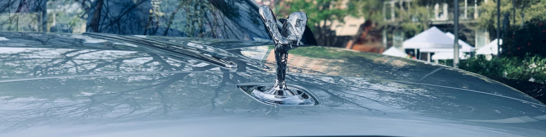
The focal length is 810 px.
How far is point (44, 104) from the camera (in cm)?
86.6
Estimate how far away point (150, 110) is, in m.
0.86
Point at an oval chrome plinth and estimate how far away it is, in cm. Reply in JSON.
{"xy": [277, 98], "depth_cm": 91.5}
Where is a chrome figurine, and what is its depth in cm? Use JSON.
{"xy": [283, 43], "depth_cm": 92.1}
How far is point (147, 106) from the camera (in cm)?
86.8
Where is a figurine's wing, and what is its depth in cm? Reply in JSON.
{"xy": [294, 28], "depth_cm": 94.5}
